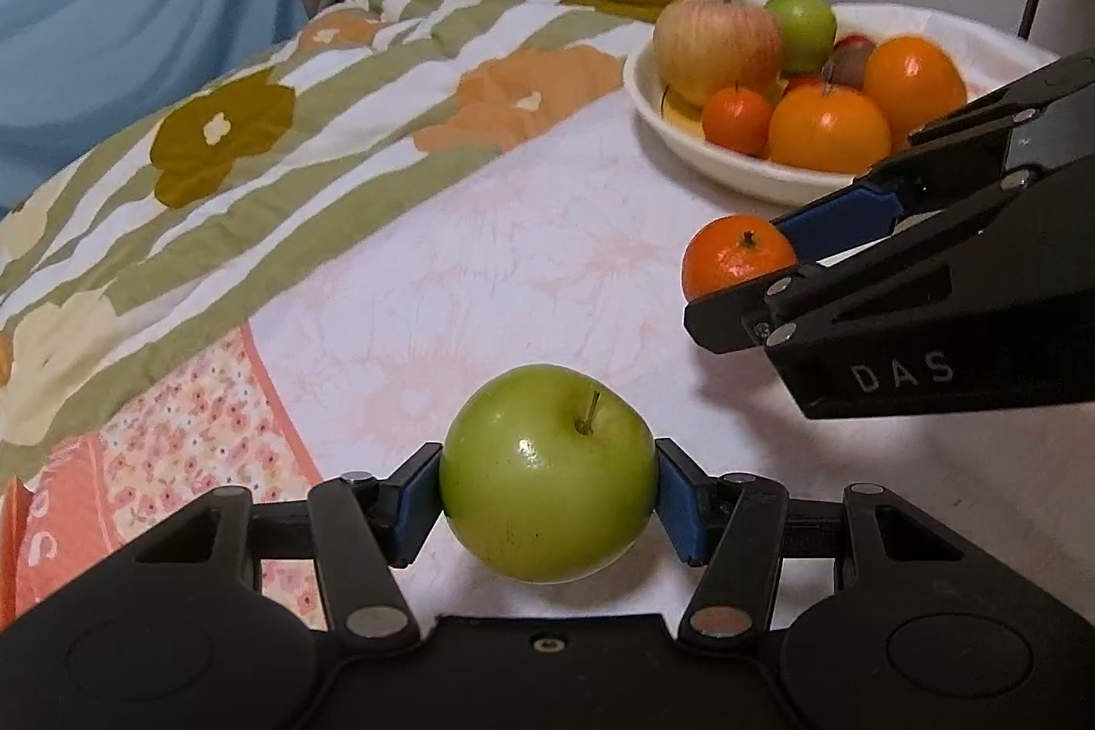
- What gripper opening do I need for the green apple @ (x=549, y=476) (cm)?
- 5.0 cm
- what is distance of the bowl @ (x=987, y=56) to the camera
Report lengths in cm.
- Roughly 30.6 cm.
